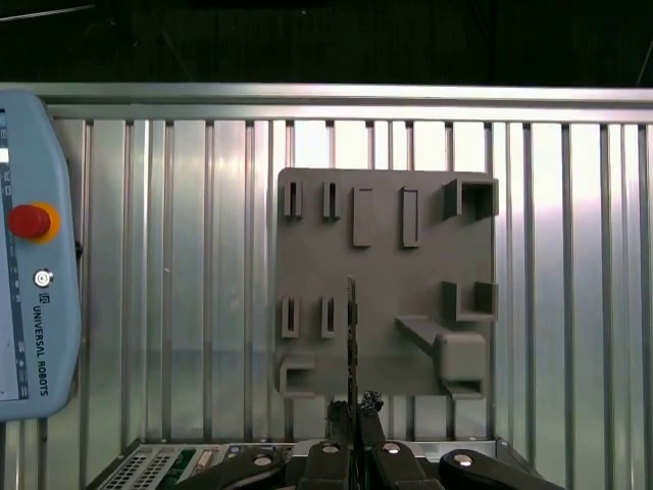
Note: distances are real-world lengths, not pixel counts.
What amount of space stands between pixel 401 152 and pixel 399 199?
0.049 meters

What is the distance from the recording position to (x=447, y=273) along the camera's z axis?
392 millimetres

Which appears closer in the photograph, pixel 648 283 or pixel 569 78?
pixel 648 283

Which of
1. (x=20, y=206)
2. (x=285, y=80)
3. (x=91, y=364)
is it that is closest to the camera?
(x=20, y=206)

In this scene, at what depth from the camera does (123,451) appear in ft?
1.169

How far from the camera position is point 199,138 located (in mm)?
397

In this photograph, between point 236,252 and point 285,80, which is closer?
point 236,252

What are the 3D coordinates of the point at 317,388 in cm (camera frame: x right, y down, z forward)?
(-0.8, 13.4, 38.8)

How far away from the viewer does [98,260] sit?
1.282ft

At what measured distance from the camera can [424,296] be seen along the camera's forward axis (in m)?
0.391

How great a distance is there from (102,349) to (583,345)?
47.3 cm

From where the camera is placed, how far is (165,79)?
1.187m

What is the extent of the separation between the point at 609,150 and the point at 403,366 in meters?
0.302

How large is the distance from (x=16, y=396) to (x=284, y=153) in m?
0.328

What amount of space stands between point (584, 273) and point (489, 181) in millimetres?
147

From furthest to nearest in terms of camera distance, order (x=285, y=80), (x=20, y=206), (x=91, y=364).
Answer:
(x=285, y=80), (x=91, y=364), (x=20, y=206)

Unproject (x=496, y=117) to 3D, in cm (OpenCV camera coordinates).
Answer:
(17.1, -13.2, 40.4)

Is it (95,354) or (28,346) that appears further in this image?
(95,354)

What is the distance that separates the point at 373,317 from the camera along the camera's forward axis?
0.390 metres

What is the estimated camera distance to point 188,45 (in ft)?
3.908

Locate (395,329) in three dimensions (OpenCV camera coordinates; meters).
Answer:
(0.066, 0.077, 0.390)

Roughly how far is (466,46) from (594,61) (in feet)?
1.323

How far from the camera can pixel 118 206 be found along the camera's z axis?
0.392 m
